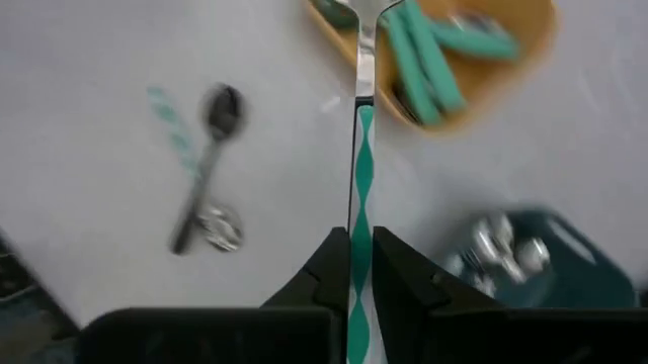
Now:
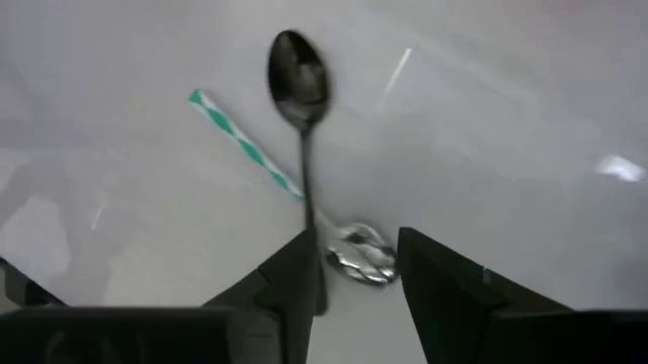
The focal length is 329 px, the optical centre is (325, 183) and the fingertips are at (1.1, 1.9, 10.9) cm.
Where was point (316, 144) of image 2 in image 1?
[222, 154]
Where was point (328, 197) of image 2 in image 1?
[216, 188]
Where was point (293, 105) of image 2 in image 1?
[217, 126]
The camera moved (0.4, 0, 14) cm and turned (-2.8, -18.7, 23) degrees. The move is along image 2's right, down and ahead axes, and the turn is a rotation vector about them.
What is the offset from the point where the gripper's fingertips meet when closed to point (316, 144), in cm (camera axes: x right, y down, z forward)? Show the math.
Match in image 1: (222, 154)
Lens distortion: small
Corrected for the turn = (222, 154) rotated by (2.8, 18.7, -23) degrees = (324, 160)
Disparity in y = 160 - 144 = 16 px
Pixels from centre = 160 - 183 = -23 px
Depth = (focal length × move down - pixels from centre × move ahead) / disparity = (329 × 0 - (-23) × 14) / 16 = (0 - (-322)) / 16 = 322 / 16 = 20.1 cm
Right of the camera = (x - centre x) × depth / focal length = (316 - 325) × 20.1 / 329 = -0.5 cm
Down from the camera = (y - centre y) × depth / focal length = (144 - 183) × 20.1 / 329 = -2.4 cm
From the fingertips = (right, down, depth) - fingertips = (-0.5, -2.4, 20.1) - (1.1, 1.9, 10.9) = (-1.6, -4.3, 9.2) cm
If I closed now, would that point be between the fingertips? no
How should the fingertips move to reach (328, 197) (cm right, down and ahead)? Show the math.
Match in image 1: (216, 188)
Lens distortion: small
Corrected for the turn = (216, 188) rotated by (2.8, 18.7, -23) degrees = (331, 192)
Disparity in y = 192 - 197 = -5 px, too small to triangulate
Estimated depth ≈ 21.0 cm
Right of the camera = (x - centre x) × depth / focal length = (328 - 325) × 21.0 / 329 = 0.2 cm
Down from the camera = (y - centre y) × depth / focal length = (197 - 183) × 21.0 / 329 = 0.9 cm
From the fingertips = (right, down, depth) - fingertips = (0.2, 0.9, 21.0) - (1.1, 1.9, 10.9) = (-0.9, -1.0, 10.1) cm
If I closed now, would that point be between the fingertips? no
